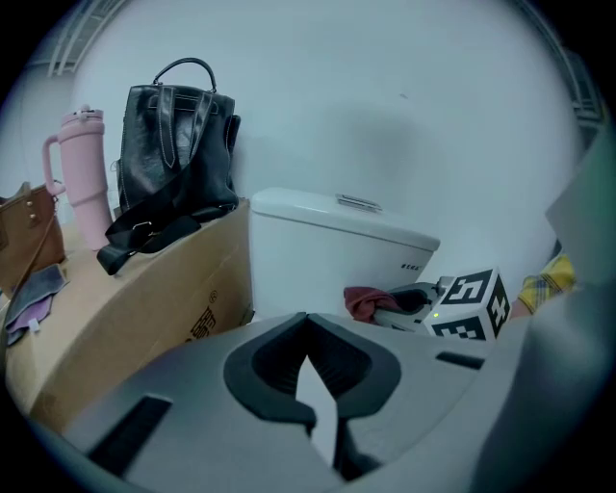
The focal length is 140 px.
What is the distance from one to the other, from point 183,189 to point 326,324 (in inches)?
12.17

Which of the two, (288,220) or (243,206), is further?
(243,206)

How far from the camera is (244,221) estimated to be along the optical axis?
42.3 centimetres

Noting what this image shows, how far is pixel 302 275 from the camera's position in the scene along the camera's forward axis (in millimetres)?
277

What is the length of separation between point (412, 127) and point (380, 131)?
100mm

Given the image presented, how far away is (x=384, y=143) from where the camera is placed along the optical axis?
32.0 cm

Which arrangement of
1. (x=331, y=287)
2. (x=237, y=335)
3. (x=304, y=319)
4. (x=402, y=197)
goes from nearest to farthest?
(x=237, y=335) < (x=304, y=319) < (x=331, y=287) < (x=402, y=197)

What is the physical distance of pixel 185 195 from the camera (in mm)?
219

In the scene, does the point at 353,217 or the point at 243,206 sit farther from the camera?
the point at 243,206

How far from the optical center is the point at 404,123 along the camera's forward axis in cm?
28.3

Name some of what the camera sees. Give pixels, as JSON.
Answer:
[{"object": "black handbag", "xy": [177, 144]}, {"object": "white wall", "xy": [385, 97]}, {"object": "pink tumbler", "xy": [85, 169]}]

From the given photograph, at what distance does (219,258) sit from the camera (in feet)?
1.083

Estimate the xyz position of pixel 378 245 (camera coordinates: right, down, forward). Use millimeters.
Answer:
(119, 0, 227)

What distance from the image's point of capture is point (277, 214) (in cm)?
22.3

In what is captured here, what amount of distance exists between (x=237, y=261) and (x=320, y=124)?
18.13 inches

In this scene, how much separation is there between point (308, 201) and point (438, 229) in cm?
48.3

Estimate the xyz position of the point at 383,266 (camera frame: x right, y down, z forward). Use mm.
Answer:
(140, 39, 246)

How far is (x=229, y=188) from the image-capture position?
0.336 metres
